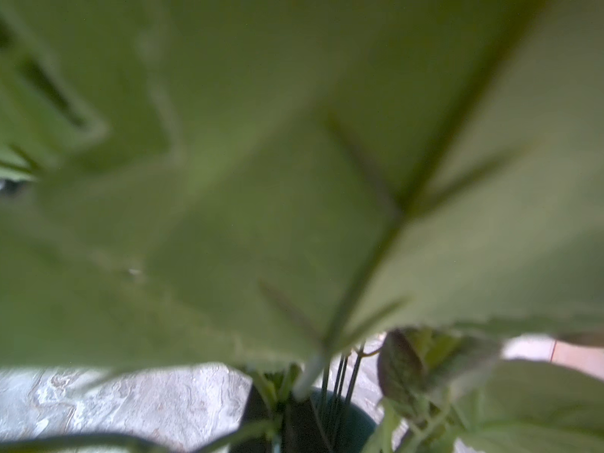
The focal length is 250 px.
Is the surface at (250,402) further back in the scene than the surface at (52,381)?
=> Nope
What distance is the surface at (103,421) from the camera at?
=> Approximately 330 millimetres.
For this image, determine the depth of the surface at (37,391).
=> Around 353 millimetres.
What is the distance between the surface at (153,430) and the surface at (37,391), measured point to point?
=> It comes to 208 millimetres.
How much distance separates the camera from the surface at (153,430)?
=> The camera is 334 millimetres from the surface at (153,430).
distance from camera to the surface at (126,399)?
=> Roughly 369 millimetres from the viewpoint.
